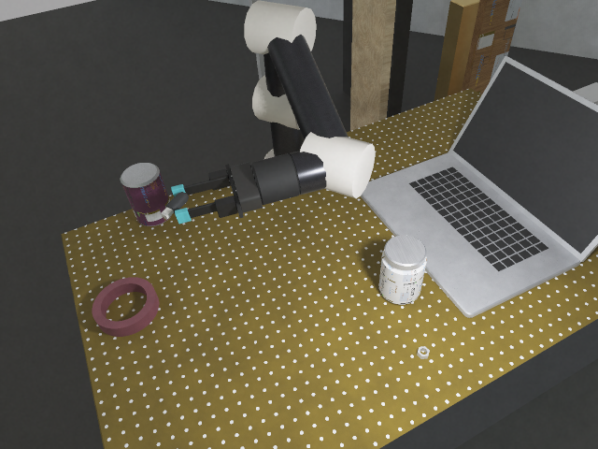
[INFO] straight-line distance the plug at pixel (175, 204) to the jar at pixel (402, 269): 35.8 centimeters
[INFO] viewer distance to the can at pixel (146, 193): 87.1 centimeters
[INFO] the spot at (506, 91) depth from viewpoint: 91.0 centimeters
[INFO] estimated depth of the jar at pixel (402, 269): 70.4 centimeters
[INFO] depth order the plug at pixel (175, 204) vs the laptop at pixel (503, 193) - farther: the laptop
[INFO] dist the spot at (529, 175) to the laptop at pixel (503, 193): 6.2 centimeters
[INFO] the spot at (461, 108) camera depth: 117.0 centimeters
